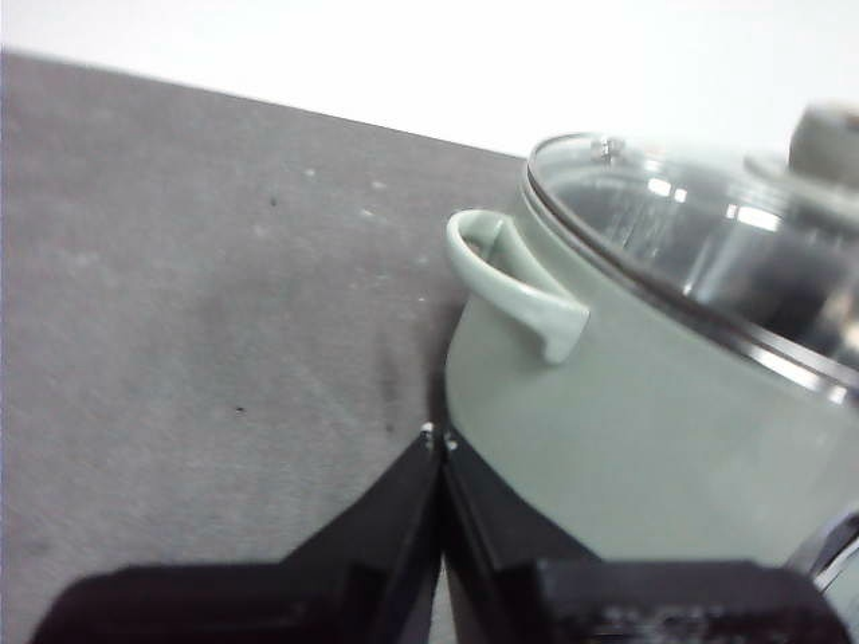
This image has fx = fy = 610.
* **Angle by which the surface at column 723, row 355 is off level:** 79 deg
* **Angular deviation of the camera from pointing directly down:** 58 deg
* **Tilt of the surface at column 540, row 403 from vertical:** 0 deg
